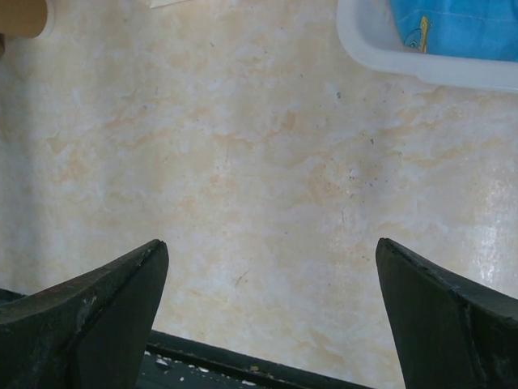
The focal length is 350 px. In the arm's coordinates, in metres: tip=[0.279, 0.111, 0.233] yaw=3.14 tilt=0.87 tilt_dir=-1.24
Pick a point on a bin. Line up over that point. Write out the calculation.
Bin: at (456, 70)
Where the gripper would land: (353, 204)
Error right in the image ~ 0.079 m
Error up in the image ~ 0.096 m
Image right, in the arm's axes = (cos(yaw), sin(yaw)) = (cos(3.14), sin(3.14)) = (-1.000, 0.002)
Image up, in the arm's axes = (-sin(yaw), cos(yaw)) = (-0.002, -1.000)
Move = error right * image right + error up * image up = 0.079 * (-1.000, 0.002) + 0.096 * (-0.002, -1.000) = (-0.079, -0.096) m
Target = tip + move = (0.279, 0.111) + (-0.079, -0.096) = (0.200, 0.015) m
Distance to move = sqrt((-0.079)**2 + (-0.096)**2) = 0.124 m
Lined up already (within 0.02 m)? 0.124 >= 0.02, so no
